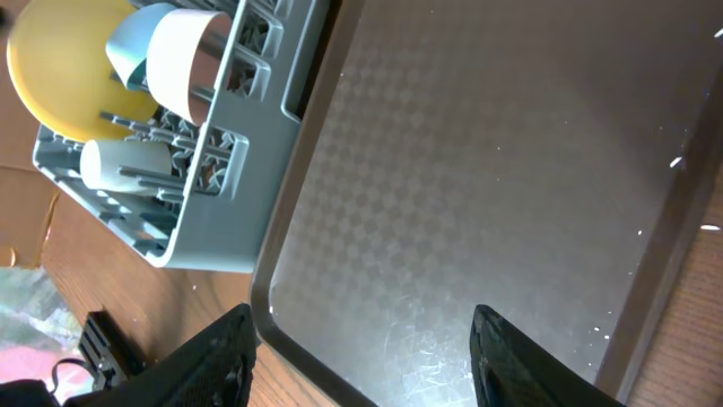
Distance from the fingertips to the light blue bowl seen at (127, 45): 0.445 metres.
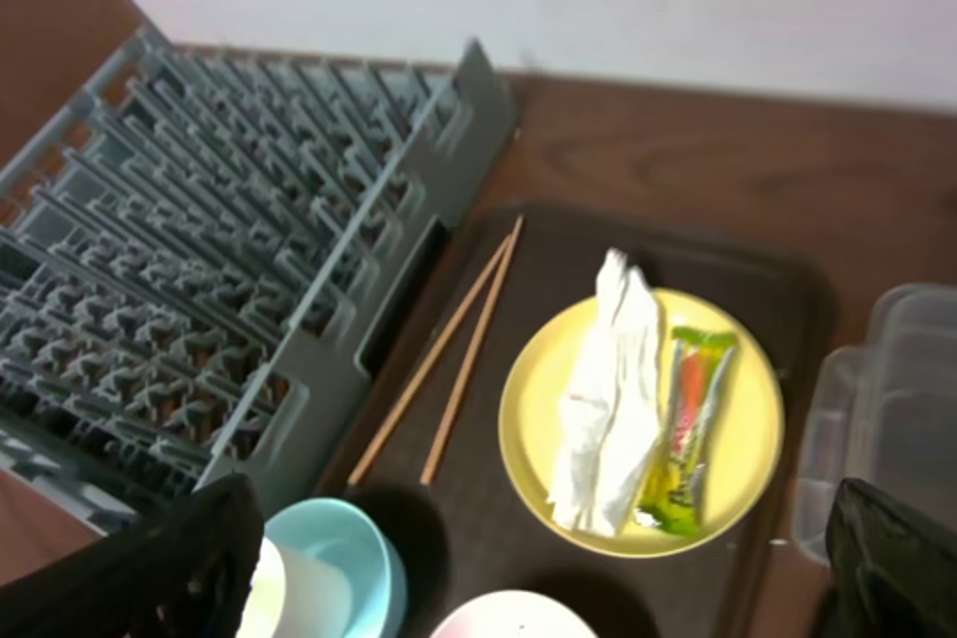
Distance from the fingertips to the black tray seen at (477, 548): 0.318 metres.
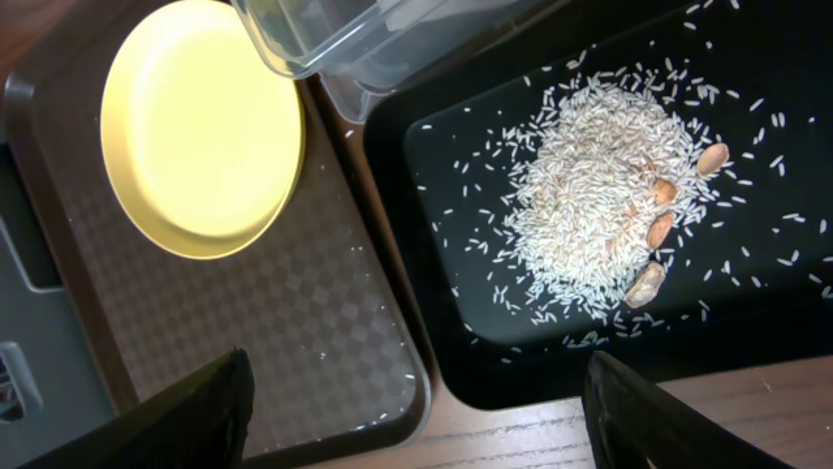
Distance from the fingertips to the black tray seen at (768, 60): 0.243 metres.
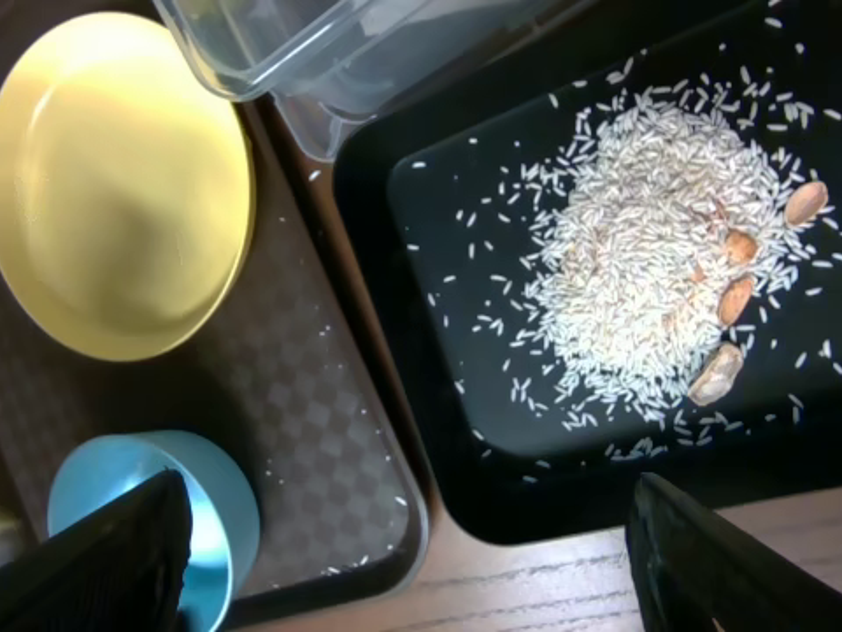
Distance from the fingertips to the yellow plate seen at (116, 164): 0.303 metres.
